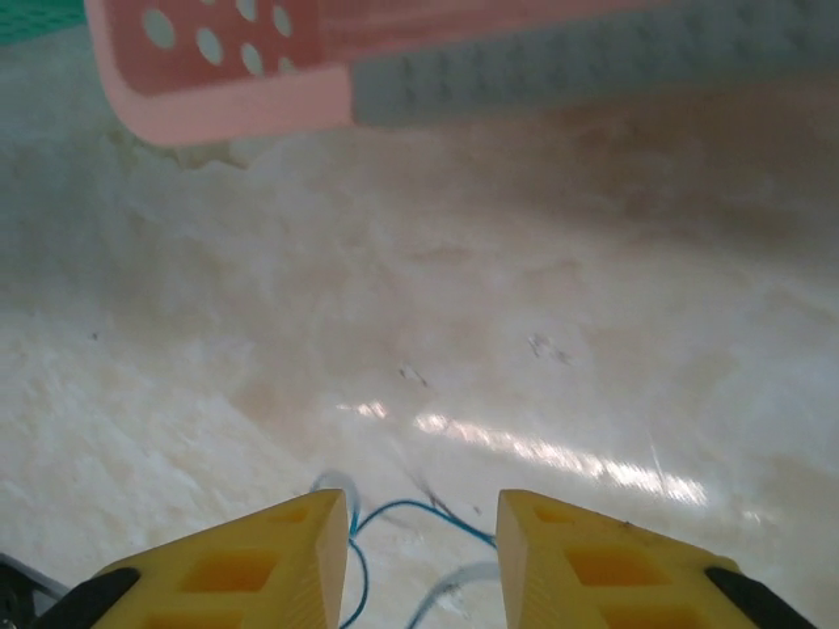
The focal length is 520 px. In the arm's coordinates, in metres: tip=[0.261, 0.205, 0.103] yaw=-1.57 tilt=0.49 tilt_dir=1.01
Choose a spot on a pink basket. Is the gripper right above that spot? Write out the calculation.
Pink basket: pixel (197, 71)
Going straight down, the gripper lands at: (533, 374)
Error right in the picture ≈ -0.074 m
Error up in the picture ≈ 0.089 m
Picture right, in the arm's axes = (cos(yaw), sin(yaw)) = (cos(-1.57), sin(-1.57)) = (0.001, -1.000)
Picture up, in the arm's axes = (-sin(yaw), cos(yaw)) = (1.000, 0.001)
Move = error right * picture right + error up * picture up = -0.074 * (0.001, -1.000) + 0.089 * (1.000, 0.001) = (0.089, 0.074) m
Target = tip + move = (0.261, 0.205) + (0.089, 0.074) = (0.350, 0.279) m
Distance to move = sqrt(0.089^2 + 0.074^2) = 0.116 m
Lined up (within 0.02 m)? 0.116 >= 0.02, so no
